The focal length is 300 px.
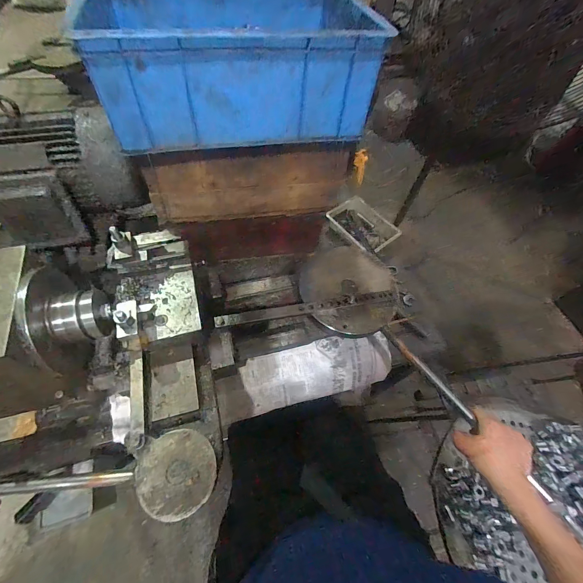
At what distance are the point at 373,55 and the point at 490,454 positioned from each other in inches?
23.24

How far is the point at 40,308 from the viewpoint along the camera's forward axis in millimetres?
392

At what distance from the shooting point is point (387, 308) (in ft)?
1.872

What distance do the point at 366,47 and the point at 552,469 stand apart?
0.811 metres

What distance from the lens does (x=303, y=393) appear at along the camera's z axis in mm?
625

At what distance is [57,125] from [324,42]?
1.619ft

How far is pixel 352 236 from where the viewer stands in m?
0.804

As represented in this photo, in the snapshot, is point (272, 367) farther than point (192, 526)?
No

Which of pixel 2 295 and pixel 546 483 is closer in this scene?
pixel 2 295

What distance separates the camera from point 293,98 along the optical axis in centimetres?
44.1

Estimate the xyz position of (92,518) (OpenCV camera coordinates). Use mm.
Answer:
(-698, 798, 1060)

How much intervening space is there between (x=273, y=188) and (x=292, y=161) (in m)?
0.064

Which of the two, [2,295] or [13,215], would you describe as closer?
[2,295]

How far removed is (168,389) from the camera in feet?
1.488

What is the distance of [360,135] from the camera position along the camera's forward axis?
501mm

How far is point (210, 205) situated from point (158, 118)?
0.179 meters

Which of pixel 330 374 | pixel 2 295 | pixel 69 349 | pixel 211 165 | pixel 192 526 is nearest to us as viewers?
pixel 2 295

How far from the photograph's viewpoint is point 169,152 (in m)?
0.470

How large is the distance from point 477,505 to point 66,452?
747 mm

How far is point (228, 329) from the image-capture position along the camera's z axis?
0.521m

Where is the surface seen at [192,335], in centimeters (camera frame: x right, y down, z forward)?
(-16.1, 7.2, 49.2)

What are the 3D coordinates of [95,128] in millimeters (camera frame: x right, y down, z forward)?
(-360, -300, 555)

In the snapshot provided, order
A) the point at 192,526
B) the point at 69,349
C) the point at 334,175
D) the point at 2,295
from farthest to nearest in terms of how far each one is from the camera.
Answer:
the point at 192,526 → the point at 334,175 → the point at 69,349 → the point at 2,295
